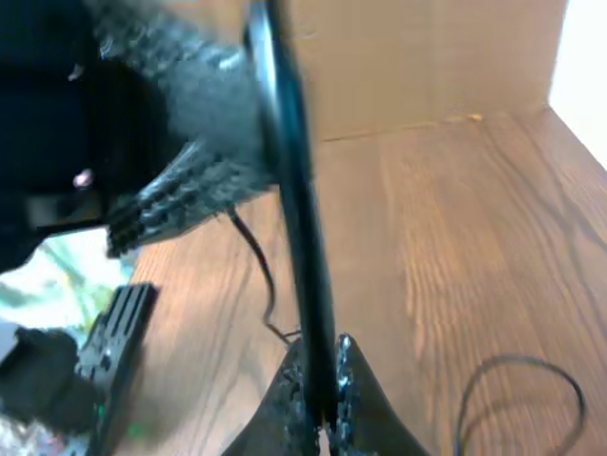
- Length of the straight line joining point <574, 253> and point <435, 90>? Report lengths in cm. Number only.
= 40.8
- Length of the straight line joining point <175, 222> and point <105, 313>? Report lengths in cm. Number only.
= 61.5
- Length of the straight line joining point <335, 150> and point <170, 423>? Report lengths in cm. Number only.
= 57.6
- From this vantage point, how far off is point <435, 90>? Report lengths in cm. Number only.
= 79.2
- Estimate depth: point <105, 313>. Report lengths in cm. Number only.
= 63.6
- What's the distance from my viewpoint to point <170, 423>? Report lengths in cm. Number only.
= 50.6
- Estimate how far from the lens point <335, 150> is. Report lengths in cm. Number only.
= 85.0
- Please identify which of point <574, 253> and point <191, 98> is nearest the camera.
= point <191, 98>
